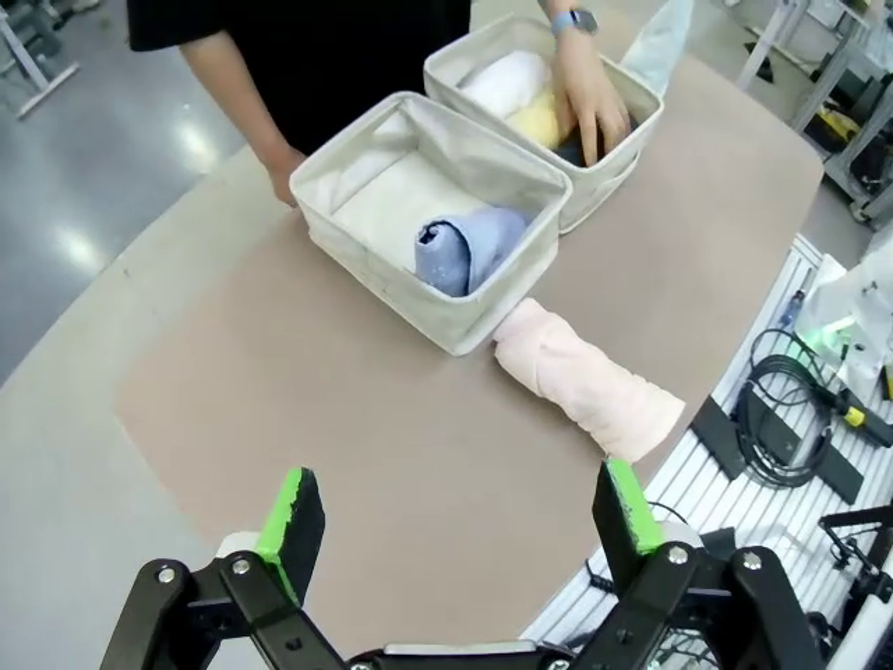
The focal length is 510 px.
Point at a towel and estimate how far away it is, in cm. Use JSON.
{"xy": [628, 415], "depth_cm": 51.4}
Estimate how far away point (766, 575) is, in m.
0.080
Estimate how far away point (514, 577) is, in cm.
52.6
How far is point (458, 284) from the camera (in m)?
0.524
